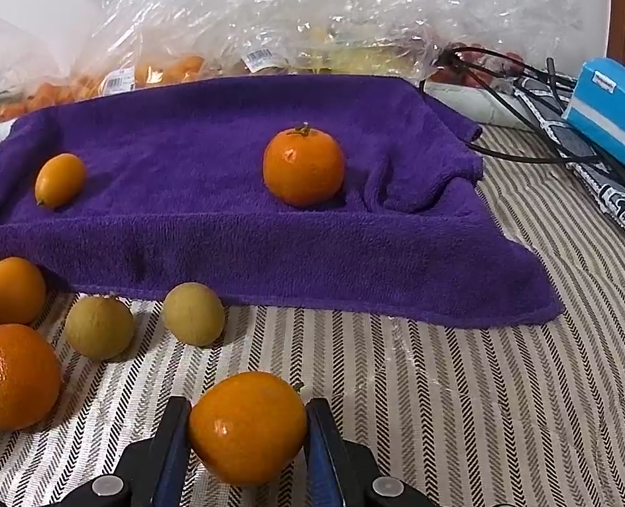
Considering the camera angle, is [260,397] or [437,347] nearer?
[260,397]

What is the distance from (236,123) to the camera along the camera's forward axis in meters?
0.31

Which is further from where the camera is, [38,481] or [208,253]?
[208,253]

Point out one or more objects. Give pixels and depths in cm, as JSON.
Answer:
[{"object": "stem", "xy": [304, 129], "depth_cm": 20.7}]

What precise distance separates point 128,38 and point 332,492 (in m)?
0.48

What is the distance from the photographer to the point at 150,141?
0.30 metres

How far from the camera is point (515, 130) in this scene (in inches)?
12.88

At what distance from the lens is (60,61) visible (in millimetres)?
430

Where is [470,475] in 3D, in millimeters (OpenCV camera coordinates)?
(55, 70, 113)

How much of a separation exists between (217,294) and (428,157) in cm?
13.2

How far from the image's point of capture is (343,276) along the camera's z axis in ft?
0.53

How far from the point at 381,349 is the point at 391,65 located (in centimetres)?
24.9

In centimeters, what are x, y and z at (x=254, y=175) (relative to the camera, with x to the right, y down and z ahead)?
(-3.5, -4.9, 24.7)

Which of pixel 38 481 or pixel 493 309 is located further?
pixel 493 309

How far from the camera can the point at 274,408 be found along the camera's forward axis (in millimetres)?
98

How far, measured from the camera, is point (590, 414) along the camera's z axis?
0.414ft

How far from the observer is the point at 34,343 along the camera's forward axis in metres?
0.12

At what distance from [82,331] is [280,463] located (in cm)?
9.4
